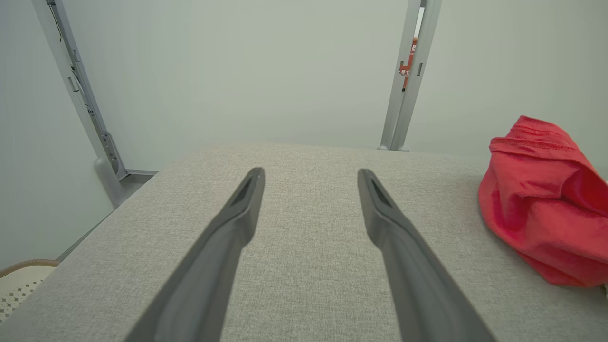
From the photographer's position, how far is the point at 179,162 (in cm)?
41.9

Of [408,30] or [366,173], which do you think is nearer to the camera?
[366,173]

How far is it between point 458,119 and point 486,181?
0.497 m

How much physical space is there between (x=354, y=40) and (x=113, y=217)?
0.644 metres

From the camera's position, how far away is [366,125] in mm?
731

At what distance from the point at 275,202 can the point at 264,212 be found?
0.023 meters

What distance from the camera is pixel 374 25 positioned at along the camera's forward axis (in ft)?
1.959

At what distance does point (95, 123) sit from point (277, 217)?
87.9 centimetres

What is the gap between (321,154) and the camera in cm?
42.4

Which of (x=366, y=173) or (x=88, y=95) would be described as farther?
(x=88, y=95)

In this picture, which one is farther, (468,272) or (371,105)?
(371,105)

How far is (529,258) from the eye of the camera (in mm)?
222

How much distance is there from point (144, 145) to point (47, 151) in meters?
0.334

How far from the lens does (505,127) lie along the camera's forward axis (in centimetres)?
69.1

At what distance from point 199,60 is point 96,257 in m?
0.593

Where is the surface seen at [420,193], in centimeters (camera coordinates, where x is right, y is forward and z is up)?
(16.3, 32.3, -4.2)

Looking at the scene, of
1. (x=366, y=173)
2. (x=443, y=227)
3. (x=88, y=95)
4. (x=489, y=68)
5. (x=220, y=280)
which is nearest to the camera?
(x=220, y=280)

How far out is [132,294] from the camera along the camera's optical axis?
0.201 m

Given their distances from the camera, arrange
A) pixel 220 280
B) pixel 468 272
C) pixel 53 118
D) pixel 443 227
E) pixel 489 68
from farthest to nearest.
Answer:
pixel 489 68 → pixel 53 118 → pixel 443 227 → pixel 468 272 → pixel 220 280

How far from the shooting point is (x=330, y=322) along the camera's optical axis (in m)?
0.184

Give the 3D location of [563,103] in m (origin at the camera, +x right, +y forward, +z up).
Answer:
(0.765, 0.642, 0.174)

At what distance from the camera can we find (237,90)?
0.704 m

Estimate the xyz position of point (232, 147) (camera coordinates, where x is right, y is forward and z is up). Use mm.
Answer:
(-141, 459, 32)
